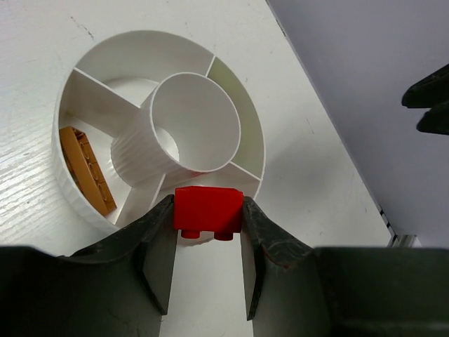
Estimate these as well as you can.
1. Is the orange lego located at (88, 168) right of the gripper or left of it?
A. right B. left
B. left
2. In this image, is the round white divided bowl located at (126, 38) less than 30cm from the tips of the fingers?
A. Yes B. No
A. Yes
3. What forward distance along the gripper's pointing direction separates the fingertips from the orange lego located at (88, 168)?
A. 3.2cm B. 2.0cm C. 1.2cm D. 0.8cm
A. 3.2cm
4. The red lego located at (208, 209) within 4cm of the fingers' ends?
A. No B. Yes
B. Yes
